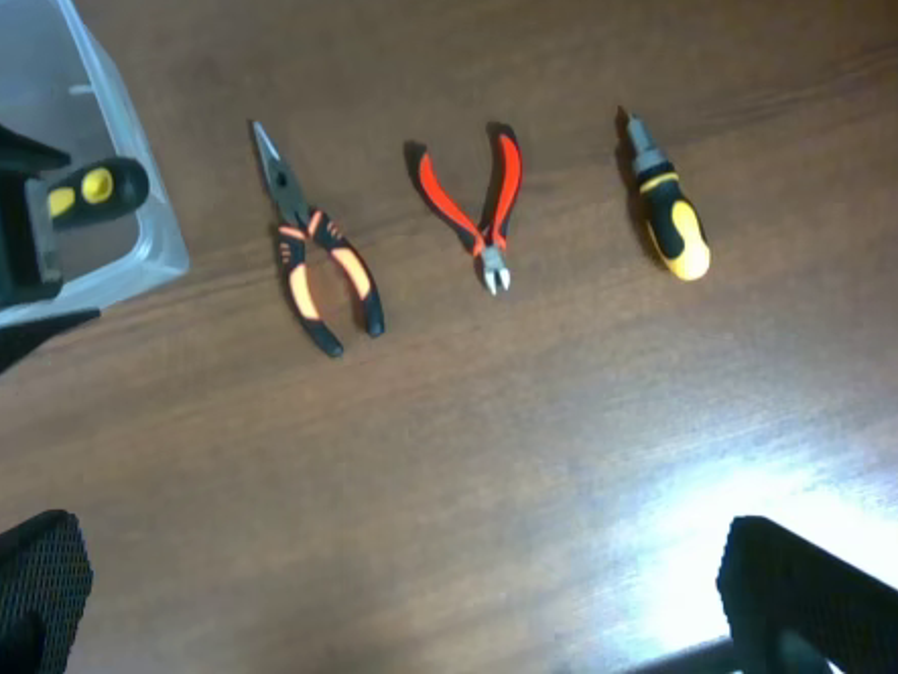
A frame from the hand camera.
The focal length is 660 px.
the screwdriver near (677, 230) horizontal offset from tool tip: Right by 17 centimeters
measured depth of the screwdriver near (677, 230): 42 centimeters
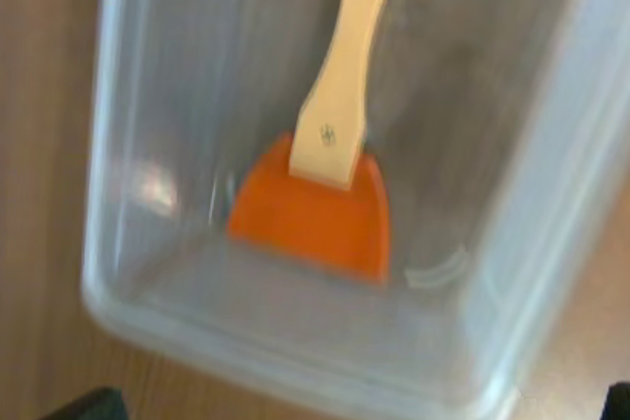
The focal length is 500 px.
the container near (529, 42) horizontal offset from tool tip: Right by 8 centimeters
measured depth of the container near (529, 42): 26 centimeters
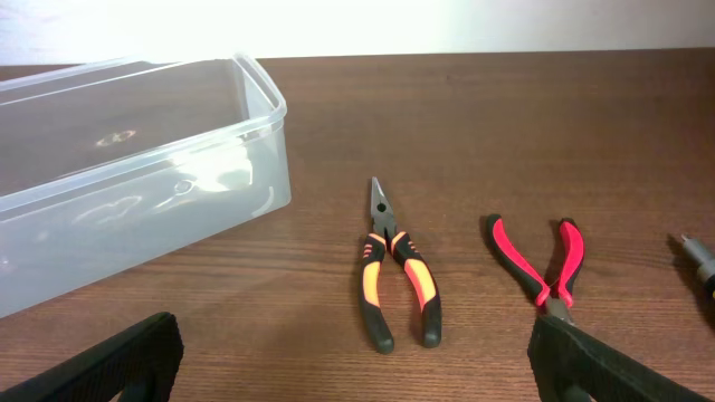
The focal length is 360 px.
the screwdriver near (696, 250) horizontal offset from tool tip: Right by 25 centimeters
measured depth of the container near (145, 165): 23 centimeters
